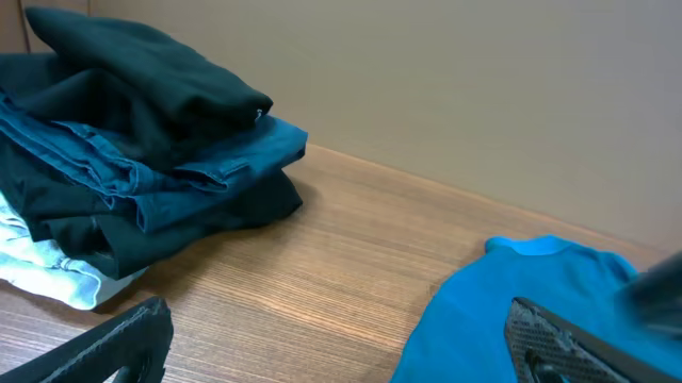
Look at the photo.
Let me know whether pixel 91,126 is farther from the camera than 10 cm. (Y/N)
Y
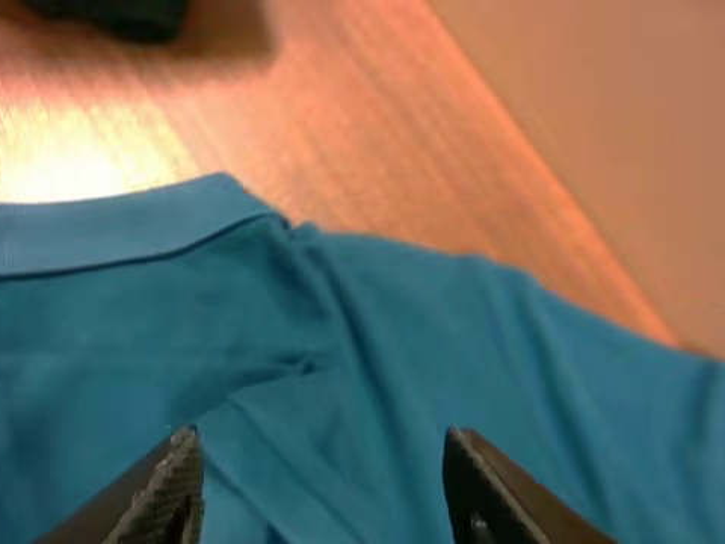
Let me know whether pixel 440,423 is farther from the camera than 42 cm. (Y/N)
N
